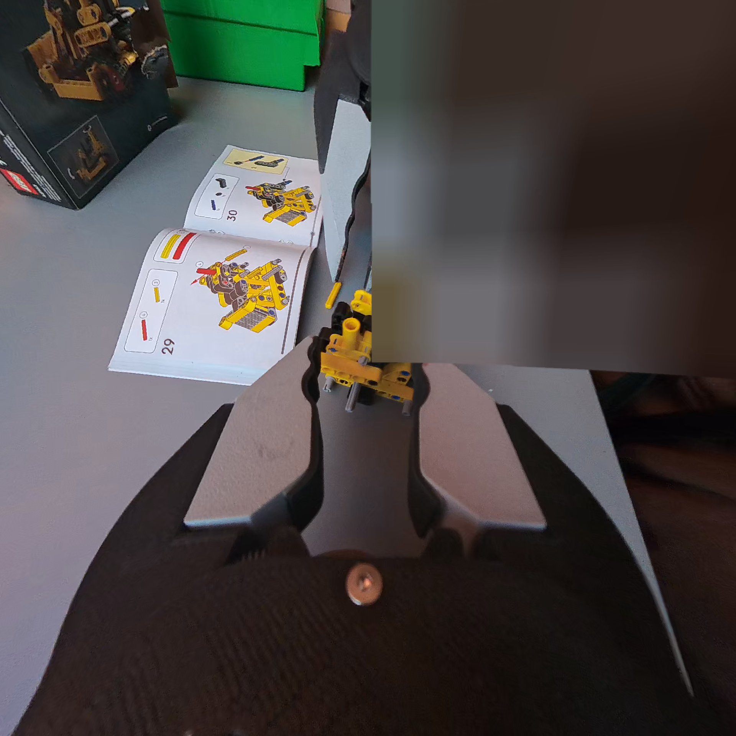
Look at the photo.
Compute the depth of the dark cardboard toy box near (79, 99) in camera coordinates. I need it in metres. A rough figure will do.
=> Approx. 0.21 metres.
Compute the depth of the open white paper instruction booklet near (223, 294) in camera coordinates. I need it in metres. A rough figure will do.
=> Approx. 0.19 metres.
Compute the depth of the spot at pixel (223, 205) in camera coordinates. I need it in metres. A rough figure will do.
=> Approx. 0.24 metres.
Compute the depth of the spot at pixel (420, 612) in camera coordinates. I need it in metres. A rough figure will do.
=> Approx. 0.05 metres.
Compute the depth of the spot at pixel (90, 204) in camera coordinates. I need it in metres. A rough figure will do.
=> Approx. 0.23 metres.
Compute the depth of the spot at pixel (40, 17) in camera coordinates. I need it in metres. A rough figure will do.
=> Approx. 0.18 metres.
